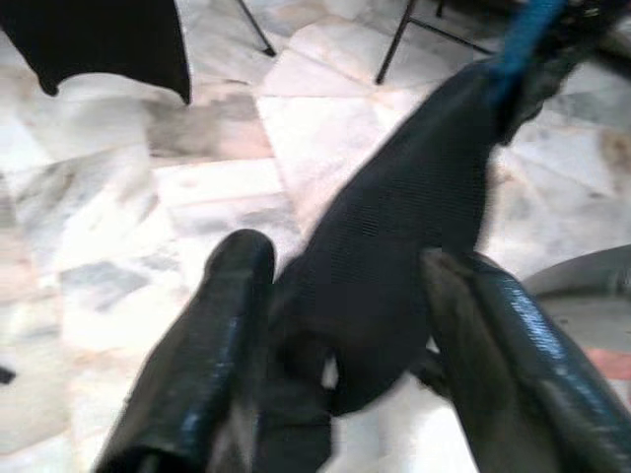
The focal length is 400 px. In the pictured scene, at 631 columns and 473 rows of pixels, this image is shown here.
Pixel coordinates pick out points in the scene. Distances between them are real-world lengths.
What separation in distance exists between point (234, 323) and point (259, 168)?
0.99 m

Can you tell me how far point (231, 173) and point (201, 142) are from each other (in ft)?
0.43

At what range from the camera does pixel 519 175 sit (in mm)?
1069

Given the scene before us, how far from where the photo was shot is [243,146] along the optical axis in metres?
1.05

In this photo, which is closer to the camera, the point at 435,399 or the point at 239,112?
the point at 435,399

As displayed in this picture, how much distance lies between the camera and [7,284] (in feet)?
2.80

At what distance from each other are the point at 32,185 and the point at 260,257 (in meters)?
1.12

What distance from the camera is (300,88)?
45.94 inches

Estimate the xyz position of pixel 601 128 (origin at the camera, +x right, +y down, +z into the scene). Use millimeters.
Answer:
(838, -326, 1173)

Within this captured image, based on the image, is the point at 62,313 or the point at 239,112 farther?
the point at 239,112

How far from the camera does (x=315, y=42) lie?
4.154 feet

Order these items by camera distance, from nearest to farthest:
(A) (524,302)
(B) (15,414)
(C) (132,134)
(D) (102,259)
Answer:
(A) (524,302), (B) (15,414), (D) (102,259), (C) (132,134)

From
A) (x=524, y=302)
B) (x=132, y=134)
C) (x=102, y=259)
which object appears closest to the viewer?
(x=524, y=302)

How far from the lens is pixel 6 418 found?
73.4cm

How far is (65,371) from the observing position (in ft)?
2.55

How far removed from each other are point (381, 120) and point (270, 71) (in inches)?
14.48

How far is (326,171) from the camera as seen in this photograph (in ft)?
3.39

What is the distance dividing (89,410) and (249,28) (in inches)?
45.41

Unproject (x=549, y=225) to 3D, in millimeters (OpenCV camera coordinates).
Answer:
(584, -33, 1007)

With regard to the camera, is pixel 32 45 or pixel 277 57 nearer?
pixel 32 45

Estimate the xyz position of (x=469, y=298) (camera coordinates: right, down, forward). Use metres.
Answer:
(0.027, 0.011, 0.072)

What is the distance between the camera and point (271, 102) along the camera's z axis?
3.715ft

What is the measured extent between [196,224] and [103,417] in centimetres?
43.4
